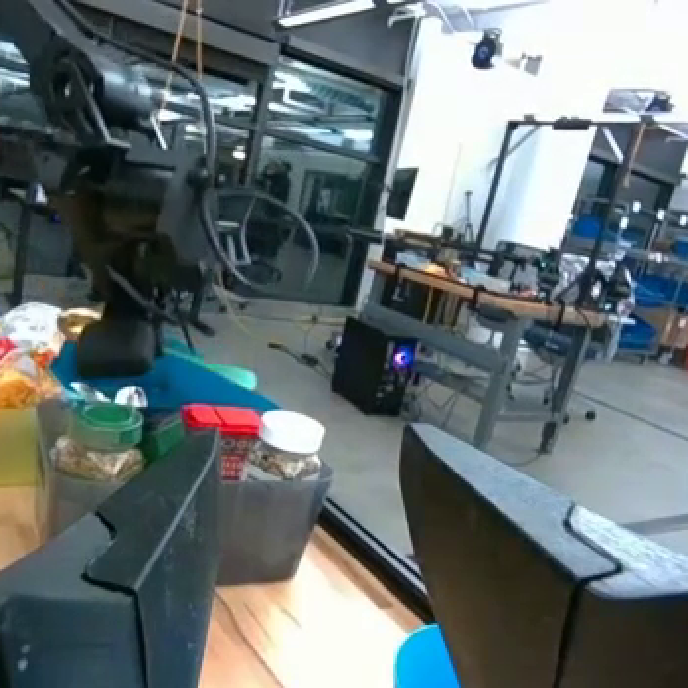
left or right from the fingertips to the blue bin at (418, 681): right
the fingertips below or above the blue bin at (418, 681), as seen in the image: above
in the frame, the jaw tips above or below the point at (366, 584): above
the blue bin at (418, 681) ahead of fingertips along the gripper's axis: 0.161 meters
